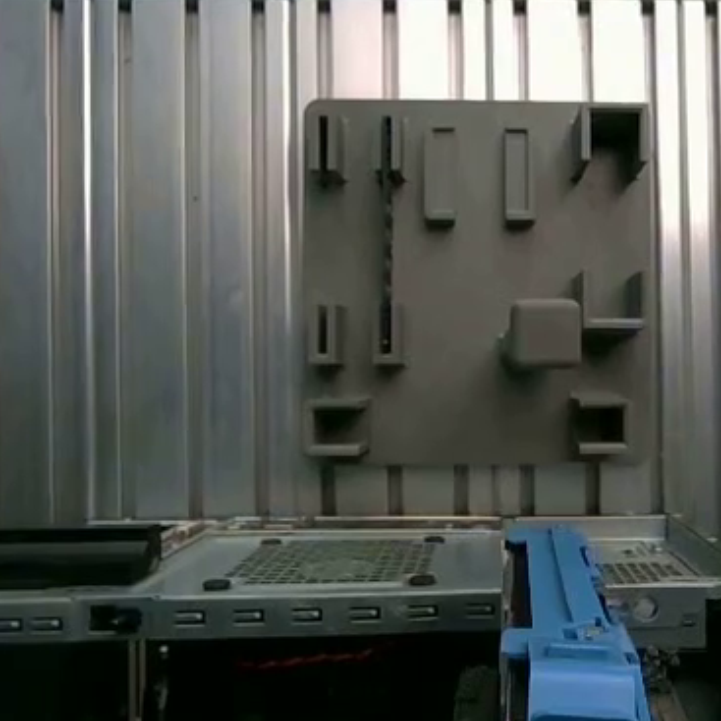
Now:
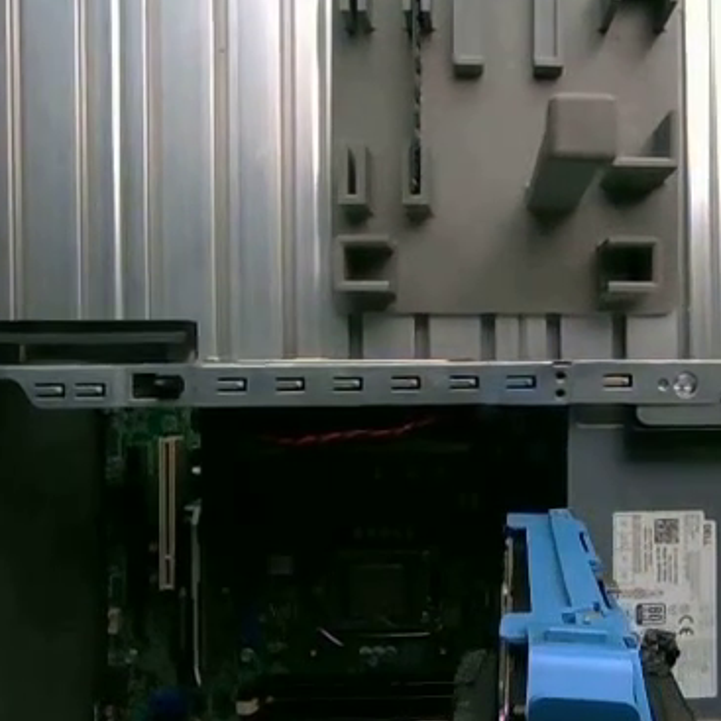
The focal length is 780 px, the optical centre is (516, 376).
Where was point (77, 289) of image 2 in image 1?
[48, 441]
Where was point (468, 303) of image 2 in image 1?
[441, 456]
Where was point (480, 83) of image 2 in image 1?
[452, 235]
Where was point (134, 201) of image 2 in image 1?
[105, 351]
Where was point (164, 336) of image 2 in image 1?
[126, 547]
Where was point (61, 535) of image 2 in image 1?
[28, 710]
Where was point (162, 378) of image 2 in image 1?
[120, 612]
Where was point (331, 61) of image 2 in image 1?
[302, 210]
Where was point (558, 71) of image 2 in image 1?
[530, 223]
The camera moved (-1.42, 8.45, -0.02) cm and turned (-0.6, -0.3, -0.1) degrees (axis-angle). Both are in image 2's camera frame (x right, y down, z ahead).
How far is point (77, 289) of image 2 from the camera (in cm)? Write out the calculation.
Same point in image 1: (48, 441)
Lens distortion: small
With the camera's turn undone = (48, 441) rotated by (0.6, 0.3, 0.1) degrees = (54, 432)
Shift in y = 432 − 289 = 143 px
Pixels from centre = 432 − 376 = 56 px
Depth = (focal length × move down − pixels from centre × move ahead) / shift = (780 × 8.45 − 56 × (-0.02)) / 143 = (6591 − (-1.12)) / 143 = 6592.12 / 143 = 46.1 cm
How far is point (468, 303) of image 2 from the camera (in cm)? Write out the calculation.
Same point in image 1: (441, 456)
Lens distortion: small
With the camera's turn undone = (441, 456) rotated by (0.6, 0.3, 0.1) degrees = (445, 448)
Shift in y = 448 − 303 = 145 px
Pixels from centre = 448 − 376 = 72 px
Depth = (focal length × move down − pixels from centre × move ahead) / shift = (780 × 8.45 − 72 × (-0.02)) / 145 = (6591 − (-1.44)) / 145 = 6592.44 / 145 = 45.5 cm
